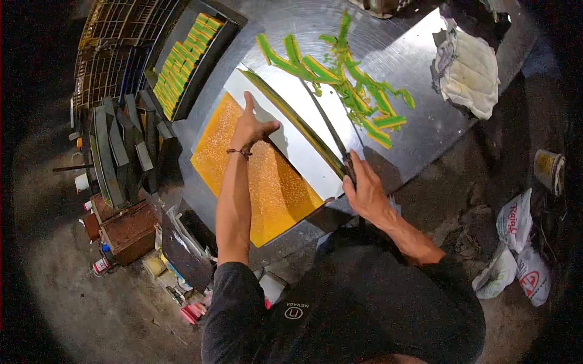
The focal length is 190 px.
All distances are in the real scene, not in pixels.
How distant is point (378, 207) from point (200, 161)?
24.01 inches

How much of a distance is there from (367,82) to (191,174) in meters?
0.706

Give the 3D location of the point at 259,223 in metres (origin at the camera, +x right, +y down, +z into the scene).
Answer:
(-0.119, 0.140, 0.600)

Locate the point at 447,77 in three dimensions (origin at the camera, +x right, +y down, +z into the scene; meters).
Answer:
(0.332, -0.227, 0.254)

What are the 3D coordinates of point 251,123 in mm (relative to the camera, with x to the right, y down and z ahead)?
(-95, -125, 382)

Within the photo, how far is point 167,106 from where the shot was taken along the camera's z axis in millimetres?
544

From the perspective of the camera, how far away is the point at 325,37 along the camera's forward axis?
36.0 cm

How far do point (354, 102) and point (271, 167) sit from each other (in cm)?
27.7

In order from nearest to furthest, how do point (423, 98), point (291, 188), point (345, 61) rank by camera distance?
point (423, 98), point (345, 61), point (291, 188)

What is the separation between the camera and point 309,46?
0.381 meters

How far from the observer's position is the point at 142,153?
58.6cm

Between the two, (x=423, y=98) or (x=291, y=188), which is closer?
(x=423, y=98)

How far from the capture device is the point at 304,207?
1.689ft

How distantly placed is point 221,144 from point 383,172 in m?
0.483

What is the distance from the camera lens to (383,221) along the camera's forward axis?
32.5cm

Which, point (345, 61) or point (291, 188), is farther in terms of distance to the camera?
point (291, 188)

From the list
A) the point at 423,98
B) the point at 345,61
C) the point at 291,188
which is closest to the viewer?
the point at 423,98

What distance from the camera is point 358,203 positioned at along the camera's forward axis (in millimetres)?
340

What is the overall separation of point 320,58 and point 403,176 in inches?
14.11

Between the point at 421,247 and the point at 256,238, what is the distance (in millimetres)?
519

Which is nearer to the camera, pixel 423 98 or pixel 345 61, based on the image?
pixel 423 98

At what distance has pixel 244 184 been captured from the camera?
377mm

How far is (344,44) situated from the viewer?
34.7cm
